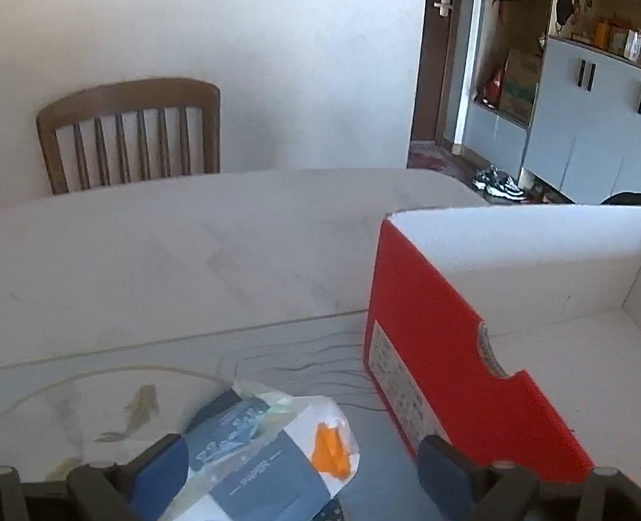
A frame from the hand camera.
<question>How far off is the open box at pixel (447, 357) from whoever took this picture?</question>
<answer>0.202 meters</answer>
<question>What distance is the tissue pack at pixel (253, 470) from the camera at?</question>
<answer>0.179 meters</answer>
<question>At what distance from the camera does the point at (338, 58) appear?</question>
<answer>1.159 meters</answer>
